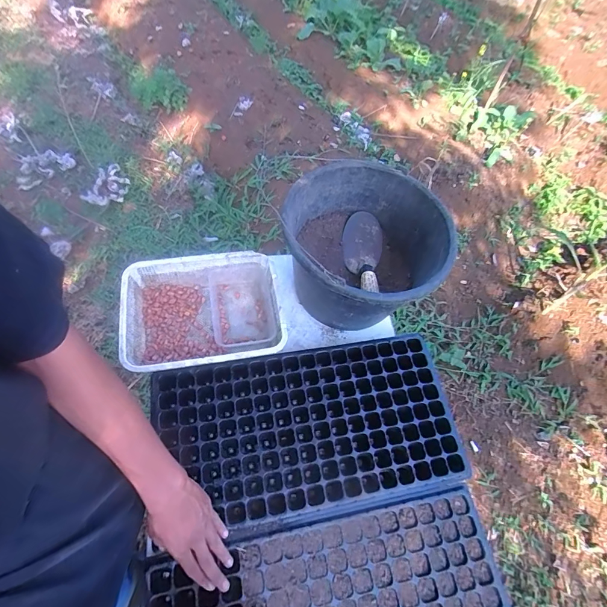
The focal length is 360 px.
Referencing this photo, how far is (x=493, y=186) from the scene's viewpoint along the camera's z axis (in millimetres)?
1751

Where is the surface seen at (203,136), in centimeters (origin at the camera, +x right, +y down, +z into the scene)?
(-50.0, -83.9, 179.3)

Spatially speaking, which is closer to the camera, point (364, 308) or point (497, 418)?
point (364, 308)

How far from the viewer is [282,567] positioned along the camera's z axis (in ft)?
1.710

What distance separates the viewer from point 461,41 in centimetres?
192.1

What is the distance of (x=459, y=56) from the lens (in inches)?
79.16

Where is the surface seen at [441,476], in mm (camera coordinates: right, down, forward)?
(230, 289, 596)

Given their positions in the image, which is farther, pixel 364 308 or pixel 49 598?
pixel 364 308

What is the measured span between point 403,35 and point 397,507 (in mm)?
2392

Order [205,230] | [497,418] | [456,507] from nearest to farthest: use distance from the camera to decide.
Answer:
[456,507], [497,418], [205,230]

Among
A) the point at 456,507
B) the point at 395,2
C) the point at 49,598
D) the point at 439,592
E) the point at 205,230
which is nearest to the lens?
the point at 49,598

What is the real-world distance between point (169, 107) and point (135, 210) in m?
0.646

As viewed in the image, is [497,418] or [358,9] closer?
[497,418]

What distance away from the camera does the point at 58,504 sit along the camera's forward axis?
334mm

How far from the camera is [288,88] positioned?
195.8 cm

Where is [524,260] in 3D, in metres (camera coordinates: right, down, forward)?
(1.060, -0.206, 1.711)

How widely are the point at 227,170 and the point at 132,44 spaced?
102.8 centimetres

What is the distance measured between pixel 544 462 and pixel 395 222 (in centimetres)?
110.5

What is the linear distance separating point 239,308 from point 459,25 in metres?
2.407

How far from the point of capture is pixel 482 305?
5.068ft

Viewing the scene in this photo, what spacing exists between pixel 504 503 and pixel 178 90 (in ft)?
7.523

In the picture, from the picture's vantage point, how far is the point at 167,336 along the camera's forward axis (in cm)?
69.3

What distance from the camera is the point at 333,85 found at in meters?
2.068
